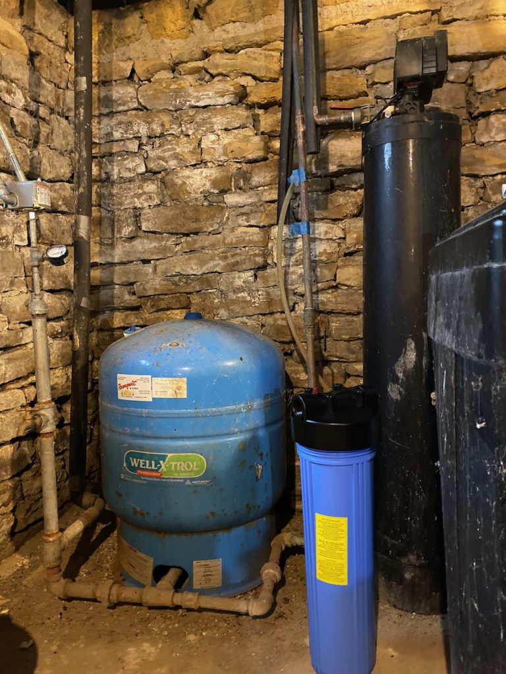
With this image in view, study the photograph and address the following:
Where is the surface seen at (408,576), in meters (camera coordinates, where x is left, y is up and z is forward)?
(-0.51, -0.79, 1.57)

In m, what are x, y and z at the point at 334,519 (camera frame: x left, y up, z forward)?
(-0.22, -0.50, 1.29)

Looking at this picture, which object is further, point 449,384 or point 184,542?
point 184,542

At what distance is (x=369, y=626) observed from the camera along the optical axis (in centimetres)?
136

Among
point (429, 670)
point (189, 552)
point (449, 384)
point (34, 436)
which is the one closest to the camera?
point (449, 384)

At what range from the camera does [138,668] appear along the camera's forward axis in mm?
1410

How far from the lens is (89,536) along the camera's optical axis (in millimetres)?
2121

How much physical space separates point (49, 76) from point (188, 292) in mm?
1160

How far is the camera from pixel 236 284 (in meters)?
2.24

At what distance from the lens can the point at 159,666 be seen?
1.42 metres

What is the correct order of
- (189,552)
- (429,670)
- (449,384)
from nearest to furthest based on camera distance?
(449,384)
(429,670)
(189,552)

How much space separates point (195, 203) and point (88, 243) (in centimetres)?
53

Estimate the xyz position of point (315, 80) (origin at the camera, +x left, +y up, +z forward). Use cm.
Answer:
(-25, 103, 191)

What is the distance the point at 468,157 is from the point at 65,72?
6.18ft

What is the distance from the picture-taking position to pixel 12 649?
150cm

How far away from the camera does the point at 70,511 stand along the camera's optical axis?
7.34 ft

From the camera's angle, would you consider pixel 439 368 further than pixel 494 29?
No

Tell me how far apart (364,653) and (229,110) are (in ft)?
7.10

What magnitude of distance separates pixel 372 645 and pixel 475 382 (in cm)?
97

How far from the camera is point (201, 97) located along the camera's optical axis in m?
2.22

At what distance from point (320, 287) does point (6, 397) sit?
141 cm

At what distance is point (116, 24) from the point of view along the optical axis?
2301mm

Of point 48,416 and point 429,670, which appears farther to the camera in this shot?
point 48,416
